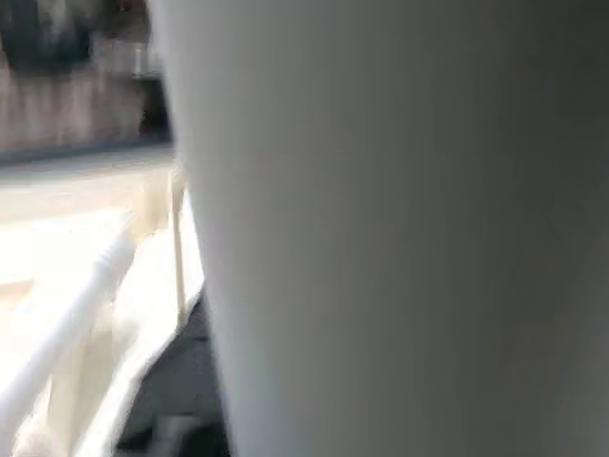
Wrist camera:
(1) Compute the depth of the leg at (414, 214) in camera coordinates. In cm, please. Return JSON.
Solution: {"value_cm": 4.7}
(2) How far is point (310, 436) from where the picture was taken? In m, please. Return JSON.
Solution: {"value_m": 0.064}
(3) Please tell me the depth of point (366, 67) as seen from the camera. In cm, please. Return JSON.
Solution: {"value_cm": 4.3}
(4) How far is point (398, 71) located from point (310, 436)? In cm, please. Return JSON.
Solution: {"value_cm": 4.5}
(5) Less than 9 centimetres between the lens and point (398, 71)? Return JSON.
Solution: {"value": true}
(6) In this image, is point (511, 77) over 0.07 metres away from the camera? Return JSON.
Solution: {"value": false}
